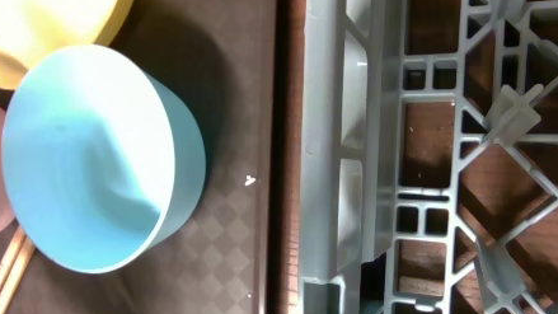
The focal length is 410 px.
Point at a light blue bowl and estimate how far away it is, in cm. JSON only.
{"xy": [104, 149], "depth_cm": 26.8}
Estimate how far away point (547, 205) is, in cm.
17.3
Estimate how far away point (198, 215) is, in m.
0.251
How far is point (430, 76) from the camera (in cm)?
19.0
